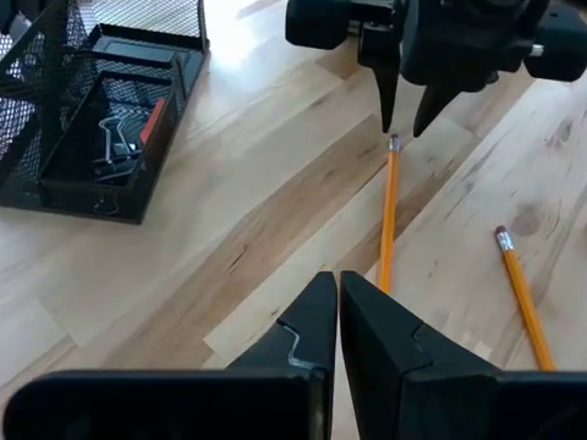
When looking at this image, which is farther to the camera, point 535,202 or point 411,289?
point 535,202

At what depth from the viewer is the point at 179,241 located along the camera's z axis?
10.43 inches

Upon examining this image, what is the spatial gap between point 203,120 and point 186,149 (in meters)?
0.034

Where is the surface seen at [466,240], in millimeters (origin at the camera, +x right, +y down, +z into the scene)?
(125, 15, 282)

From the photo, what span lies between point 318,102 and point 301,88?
2.3 centimetres

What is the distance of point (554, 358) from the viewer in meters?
0.238

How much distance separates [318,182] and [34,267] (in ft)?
0.640

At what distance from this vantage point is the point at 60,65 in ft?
0.809

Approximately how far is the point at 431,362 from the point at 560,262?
278mm

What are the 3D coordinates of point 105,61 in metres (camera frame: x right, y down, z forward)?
(-0.132, -0.111, 0.283)

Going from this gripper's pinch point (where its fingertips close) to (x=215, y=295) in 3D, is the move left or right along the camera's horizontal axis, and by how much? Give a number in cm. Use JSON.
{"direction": "left", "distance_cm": 6.2}

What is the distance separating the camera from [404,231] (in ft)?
0.925

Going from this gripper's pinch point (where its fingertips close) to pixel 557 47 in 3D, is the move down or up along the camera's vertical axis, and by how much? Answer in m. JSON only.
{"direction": "up", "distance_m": 0.104}

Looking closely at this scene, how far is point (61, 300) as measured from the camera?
0.239 meters

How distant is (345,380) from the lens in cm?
22.6

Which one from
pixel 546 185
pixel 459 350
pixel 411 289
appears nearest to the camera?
pixel 459 350

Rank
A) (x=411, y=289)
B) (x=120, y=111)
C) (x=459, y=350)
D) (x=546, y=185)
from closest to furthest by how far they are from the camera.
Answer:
(x=459, y=350), (x=411, y=289), (x=120, y=111), (x=546, y=185)

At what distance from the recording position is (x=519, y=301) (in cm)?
25.5

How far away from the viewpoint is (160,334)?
0.761 feet

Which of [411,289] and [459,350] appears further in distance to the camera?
[411,289]

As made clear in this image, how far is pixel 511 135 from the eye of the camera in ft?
1.140

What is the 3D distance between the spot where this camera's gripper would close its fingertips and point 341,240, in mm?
167

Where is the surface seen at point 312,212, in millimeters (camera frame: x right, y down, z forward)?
(14, -6, 286)

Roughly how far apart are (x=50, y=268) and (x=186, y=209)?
0.090m

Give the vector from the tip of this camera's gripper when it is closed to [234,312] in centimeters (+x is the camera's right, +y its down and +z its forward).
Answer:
(-5.0, 3.6, 13.3)

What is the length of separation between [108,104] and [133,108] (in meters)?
0.018

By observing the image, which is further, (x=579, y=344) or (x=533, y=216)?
(x=533, y=216)
